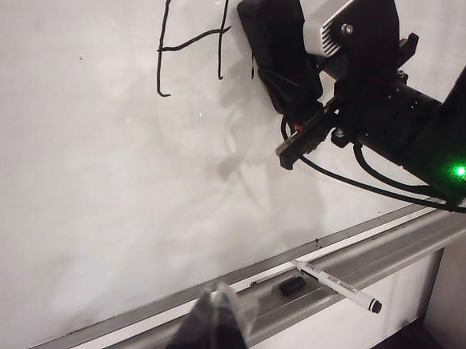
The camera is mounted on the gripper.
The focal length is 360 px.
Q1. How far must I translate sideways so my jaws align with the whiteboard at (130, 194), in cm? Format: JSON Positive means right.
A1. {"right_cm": -10.3}

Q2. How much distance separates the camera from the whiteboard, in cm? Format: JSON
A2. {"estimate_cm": 34.4}

